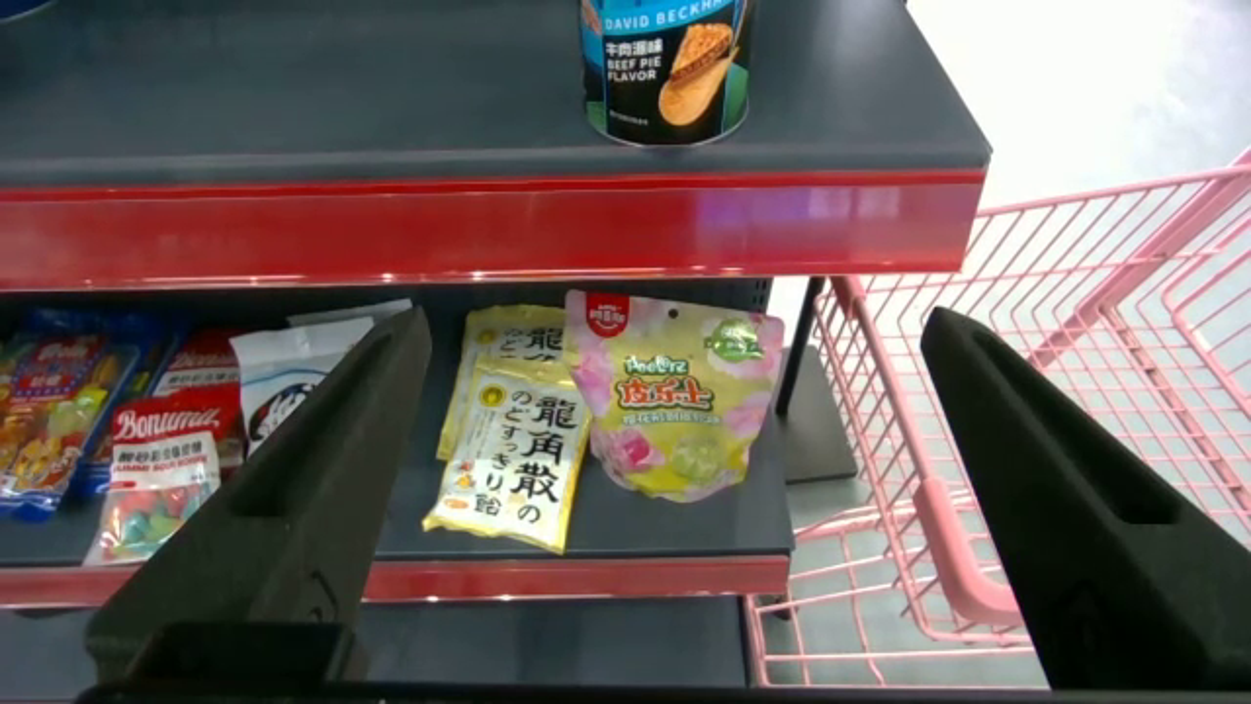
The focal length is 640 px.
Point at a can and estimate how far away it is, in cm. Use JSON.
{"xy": [667, 47], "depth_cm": 22.1}
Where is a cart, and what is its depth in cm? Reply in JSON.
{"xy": [1122, 280], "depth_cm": 62.6}
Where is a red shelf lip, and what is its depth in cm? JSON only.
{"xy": [561, 577], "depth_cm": 59.4}
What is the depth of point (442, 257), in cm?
27.9
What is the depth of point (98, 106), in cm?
28.9
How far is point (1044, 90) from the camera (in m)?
1.74
